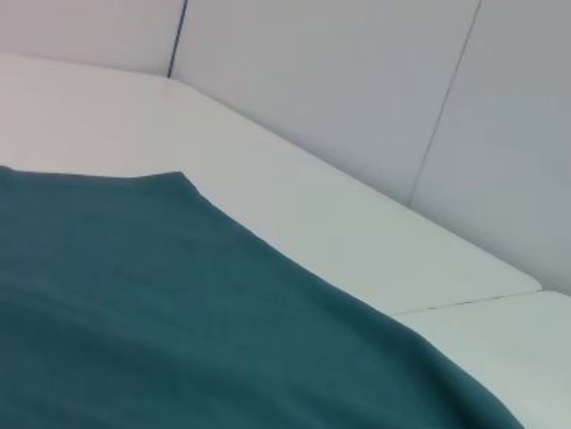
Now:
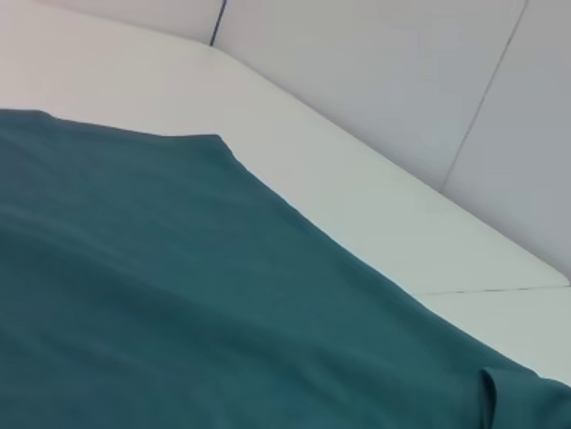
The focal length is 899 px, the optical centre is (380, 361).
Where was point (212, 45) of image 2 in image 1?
[169, 76]
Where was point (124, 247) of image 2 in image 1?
[94, 299]
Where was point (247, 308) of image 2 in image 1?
[221, 349]
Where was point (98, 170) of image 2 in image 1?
[63, 221]
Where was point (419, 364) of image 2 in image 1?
[395, 389]
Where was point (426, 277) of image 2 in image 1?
[399, 297]
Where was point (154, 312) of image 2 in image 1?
[128, 363]
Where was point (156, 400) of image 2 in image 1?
out of view
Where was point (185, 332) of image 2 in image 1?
[160, 380]
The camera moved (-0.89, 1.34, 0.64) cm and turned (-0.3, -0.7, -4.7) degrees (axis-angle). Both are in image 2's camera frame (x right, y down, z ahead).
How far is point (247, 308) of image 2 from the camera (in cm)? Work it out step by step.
Match in image 1: (221, 349)
Lens distortion: small
Corrected for the turn = (221, 349) rotated by (0.3, 0.7, 4.7) degrees = (234, 332)
Parallax in y = 332 - 308 = 24 px
Pixels from centre = 332 - 361 = -29 px
Depth = (focal length × move down - pixels from centre × move ahead) / parallax = (899 × 1.34 - (-29) × 0.64) / 24 = (1204.66 - (-18.56)) / 24 = 1223.22 / 24 = 51.0 cm
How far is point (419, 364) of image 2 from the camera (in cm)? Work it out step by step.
Match in image 1: (395, 389)
Lens distortion: small
Corrected for the turn = (395, 389) rotated by (0.3, 0.7, 4.7) degrees = (404, 386)
Parallax in y = 386 - 364 = 22 px
Pixels from centre = 386 - 361 = 25 px
Depth = (focal length × move down - pixels from centre × move ahead) / parallax = (899 × 1.34 - 25 × 0.64) / 22 = (1204.66 - 16) / 22 = 1188.66 / 22 = 54.0 cm
